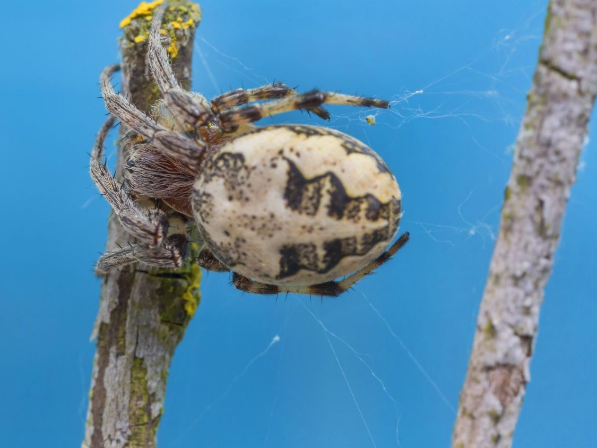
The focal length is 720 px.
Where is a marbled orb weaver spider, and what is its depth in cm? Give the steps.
Location: (248, 184)
Edges: (101, 133), (405, 242)
Apparent size = sqrt((405 - 101)^2 + (242 - 133)^2) = 323 px
Actual size ≈ 1.6 cm
Distance from the camera = focal length * actual size / apparent size = 720 * 1.6 / 323 = 3.6 cm
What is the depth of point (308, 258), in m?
0.034
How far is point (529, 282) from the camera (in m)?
0.028
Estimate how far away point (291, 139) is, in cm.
3.3
